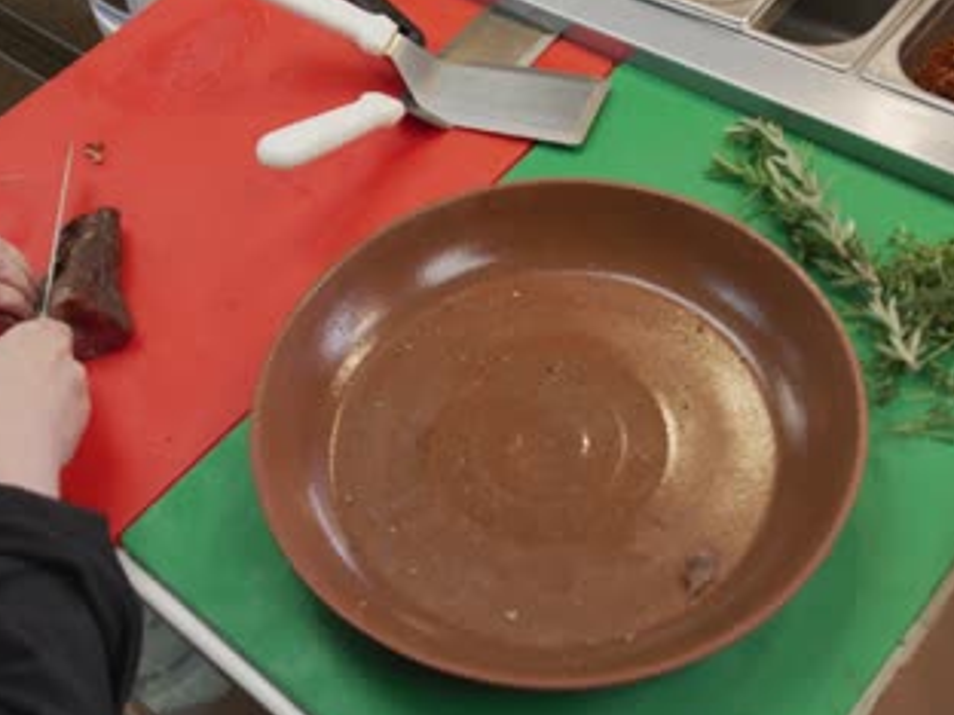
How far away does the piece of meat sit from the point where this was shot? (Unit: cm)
About 109.3 cm
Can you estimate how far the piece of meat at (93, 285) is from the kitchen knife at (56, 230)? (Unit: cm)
About 8.0 cm
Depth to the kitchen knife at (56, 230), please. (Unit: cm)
About 115.6 cm
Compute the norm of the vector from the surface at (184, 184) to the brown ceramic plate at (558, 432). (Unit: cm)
About 32.0 cm
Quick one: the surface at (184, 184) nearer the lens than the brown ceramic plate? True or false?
False
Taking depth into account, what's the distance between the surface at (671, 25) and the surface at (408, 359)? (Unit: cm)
About 29.7 cm
